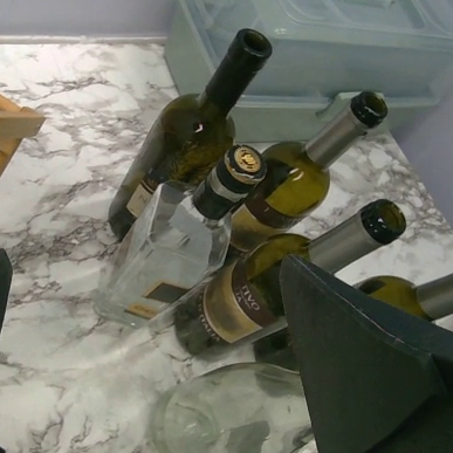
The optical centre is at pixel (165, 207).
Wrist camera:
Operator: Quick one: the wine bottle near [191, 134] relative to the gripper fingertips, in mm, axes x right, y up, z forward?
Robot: 29, 81, 240
